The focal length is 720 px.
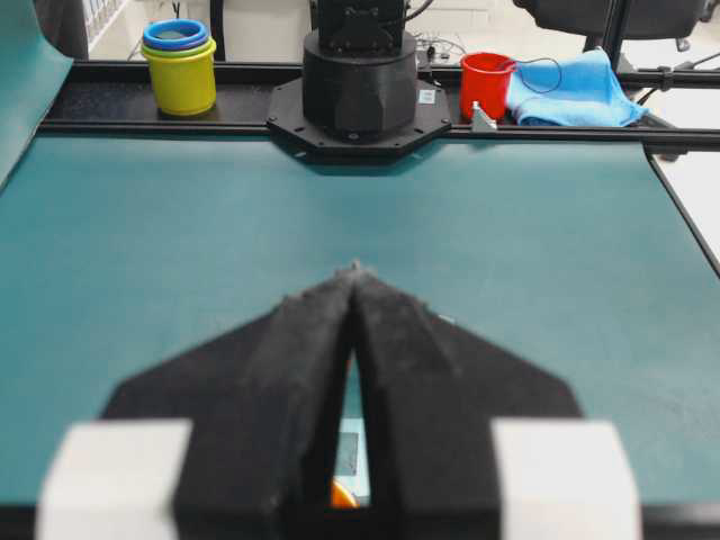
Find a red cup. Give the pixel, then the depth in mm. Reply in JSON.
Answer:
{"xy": [487, 80], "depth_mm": 825}

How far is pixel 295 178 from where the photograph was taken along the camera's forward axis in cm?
76.2

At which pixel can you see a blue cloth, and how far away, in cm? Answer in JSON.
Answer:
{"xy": [574, 90], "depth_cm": 90.3}

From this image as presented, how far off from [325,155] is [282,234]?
145 millimetres

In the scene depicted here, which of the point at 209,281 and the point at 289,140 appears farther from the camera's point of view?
the point at 289,140

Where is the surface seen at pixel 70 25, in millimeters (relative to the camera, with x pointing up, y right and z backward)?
(441, -509, -1311)

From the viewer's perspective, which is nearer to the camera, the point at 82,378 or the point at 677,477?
the point at 677,477

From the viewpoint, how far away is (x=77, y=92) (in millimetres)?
953

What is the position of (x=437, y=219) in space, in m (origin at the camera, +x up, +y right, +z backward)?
(0.043, 0.087, -0.692)

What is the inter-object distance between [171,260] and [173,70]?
1.001ft

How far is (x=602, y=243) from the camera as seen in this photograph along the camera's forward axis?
0.661 m

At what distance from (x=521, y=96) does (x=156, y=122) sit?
1.466ft

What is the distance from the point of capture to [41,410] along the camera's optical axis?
0.479 meters

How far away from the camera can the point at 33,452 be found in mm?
448

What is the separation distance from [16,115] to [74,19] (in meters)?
0.595

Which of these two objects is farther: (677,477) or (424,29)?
(424,29)

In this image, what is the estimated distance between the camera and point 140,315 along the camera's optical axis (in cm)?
56.8

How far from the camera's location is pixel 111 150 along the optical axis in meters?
0.817

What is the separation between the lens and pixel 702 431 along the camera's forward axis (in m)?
0.471
